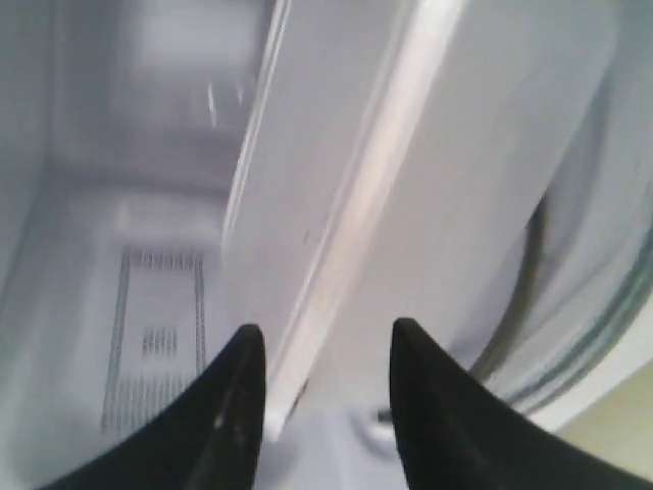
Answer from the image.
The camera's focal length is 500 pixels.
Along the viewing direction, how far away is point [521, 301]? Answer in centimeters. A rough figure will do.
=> 16 centimeters
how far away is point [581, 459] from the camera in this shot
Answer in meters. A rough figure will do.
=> 0.07 meters
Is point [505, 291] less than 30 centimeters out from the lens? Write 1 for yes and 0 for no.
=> 1
